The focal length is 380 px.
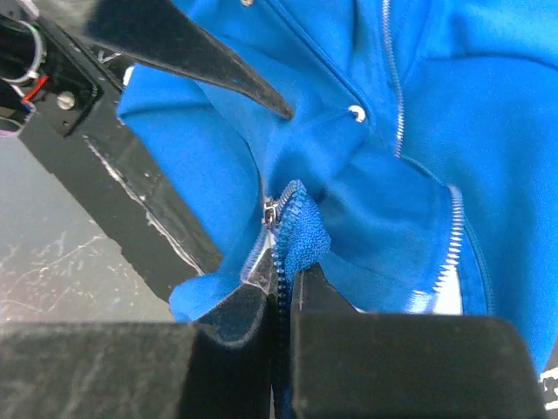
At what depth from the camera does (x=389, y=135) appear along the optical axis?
0.28m

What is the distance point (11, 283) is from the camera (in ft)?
1.52

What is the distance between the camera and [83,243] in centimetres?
42.6

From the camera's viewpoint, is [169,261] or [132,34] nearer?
[132,34]

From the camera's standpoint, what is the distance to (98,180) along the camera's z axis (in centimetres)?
41.7

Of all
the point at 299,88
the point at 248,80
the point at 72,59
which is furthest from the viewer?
the point at 72,59

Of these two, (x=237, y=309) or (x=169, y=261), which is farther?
(x=169, y=261)

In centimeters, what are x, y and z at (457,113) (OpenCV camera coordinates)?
(12.3, -6.6, 25.0)

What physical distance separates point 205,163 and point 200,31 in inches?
9.67

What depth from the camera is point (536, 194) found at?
0.660ft

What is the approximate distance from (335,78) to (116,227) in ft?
0.91

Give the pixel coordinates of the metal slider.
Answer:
(270,210)

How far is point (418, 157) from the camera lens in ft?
0.88

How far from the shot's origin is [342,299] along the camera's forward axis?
8.8 cm

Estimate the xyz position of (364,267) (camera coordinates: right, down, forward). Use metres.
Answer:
(0.036, 0.024, 0.156)

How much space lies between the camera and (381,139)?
0.28 metres

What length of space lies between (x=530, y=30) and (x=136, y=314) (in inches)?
16.55

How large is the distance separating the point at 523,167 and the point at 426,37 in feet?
0.43
